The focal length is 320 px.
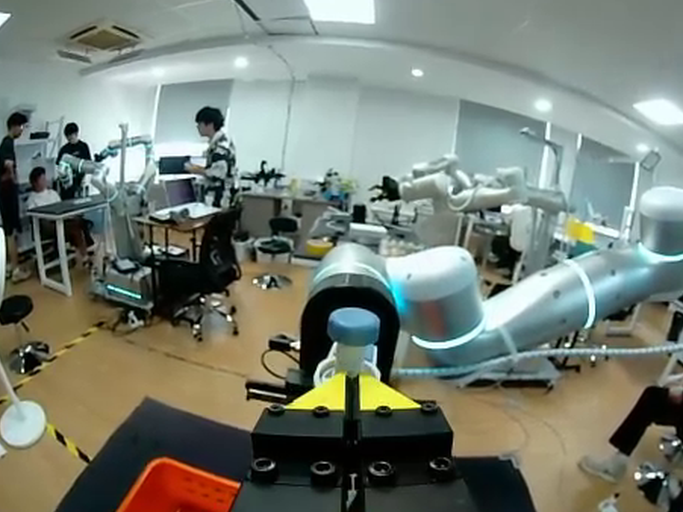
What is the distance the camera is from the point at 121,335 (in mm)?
1796

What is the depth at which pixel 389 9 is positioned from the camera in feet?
7.096

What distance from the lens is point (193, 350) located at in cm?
183.2

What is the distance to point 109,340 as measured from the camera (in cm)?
171.5

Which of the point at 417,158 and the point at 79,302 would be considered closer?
the point at 79,302

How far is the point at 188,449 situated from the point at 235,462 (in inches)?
3.18

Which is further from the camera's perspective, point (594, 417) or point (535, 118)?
point (535, 118)

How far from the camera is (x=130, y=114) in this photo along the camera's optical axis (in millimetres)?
4500

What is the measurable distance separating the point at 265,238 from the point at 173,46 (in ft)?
9.138

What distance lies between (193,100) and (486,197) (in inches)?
211.22

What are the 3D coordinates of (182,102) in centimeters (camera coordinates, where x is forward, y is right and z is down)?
(478.8, -286.4, -275.3)

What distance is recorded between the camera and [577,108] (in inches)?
119.31

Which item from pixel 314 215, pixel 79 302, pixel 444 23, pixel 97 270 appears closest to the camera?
pixel 79 302

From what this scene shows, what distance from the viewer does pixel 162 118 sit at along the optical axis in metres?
4.894

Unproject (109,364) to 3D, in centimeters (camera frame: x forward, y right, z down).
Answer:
(149.7, -140.8, 65.1)

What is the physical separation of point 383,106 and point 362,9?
2.345m

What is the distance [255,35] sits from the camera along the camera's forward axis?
291.9 centimetres
